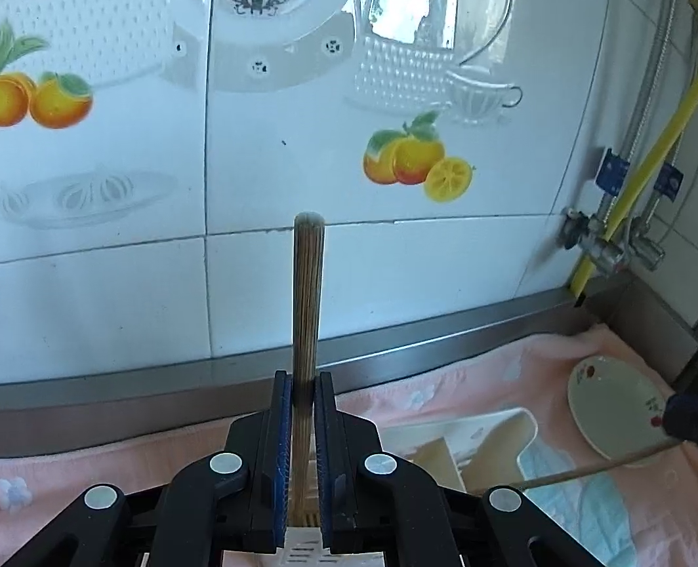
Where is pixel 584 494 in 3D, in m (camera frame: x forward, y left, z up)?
(0.359, -0.277, -0.237)

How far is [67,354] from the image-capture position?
234 millimetres

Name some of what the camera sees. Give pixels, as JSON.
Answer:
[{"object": "upright wooden chopstick", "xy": [307, 285]}]

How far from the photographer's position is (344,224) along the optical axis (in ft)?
0.901

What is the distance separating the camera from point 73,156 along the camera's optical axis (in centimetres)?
16.7

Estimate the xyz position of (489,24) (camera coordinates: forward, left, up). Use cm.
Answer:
(22.2, -10.0, 17.3)

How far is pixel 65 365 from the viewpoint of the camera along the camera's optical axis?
0.239m

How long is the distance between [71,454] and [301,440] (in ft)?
0.872

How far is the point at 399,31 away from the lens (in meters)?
0.204

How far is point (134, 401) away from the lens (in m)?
0.256

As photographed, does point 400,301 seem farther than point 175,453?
Yes

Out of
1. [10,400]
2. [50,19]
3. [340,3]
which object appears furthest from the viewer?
[10,400]

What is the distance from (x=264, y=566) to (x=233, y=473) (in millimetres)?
253

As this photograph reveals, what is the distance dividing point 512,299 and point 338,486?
40.7cm

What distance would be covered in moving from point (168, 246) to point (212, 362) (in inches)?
4.21

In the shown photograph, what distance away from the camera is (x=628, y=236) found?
1.413 feet

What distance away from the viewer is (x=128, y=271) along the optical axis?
222 millimetres

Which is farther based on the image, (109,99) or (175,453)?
(175,453)
